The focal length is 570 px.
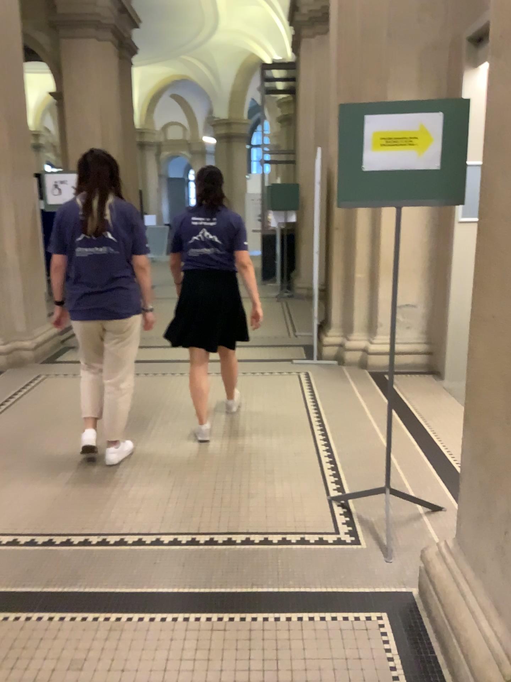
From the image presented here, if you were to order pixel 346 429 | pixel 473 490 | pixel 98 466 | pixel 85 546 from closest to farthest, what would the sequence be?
pixel 473 490
pixel 85 546
pixel 98 466
pixel 346 429

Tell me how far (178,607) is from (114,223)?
189 centimetres

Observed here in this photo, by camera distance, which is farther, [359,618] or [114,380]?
[114,380]

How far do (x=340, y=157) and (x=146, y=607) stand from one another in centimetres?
189

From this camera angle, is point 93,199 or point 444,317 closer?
point 93,199

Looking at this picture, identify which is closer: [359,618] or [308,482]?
[359,618]

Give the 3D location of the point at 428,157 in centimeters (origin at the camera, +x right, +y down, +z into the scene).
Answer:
(69, -70, 226)

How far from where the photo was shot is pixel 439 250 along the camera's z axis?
15.7ft

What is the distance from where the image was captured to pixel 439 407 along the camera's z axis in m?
4.18

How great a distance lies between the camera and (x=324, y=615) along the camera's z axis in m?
2.03

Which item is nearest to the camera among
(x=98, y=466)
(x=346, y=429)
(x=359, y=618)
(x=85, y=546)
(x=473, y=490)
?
(x=473, y=490)

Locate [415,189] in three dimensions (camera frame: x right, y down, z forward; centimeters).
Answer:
(64, -58, 228)

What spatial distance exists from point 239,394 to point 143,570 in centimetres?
227

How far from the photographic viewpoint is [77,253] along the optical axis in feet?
9.65

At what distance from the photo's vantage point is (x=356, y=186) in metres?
2.33

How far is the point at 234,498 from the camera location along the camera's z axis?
2.85 m

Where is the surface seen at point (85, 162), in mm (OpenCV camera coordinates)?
(-869, -877, 2939)

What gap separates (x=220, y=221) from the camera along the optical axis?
11.3 ft

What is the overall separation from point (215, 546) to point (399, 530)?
0.80m

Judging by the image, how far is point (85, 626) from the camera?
198 cm

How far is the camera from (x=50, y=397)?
14.1 ft

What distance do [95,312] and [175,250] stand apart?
2.37 ft

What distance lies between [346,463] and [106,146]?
226cm
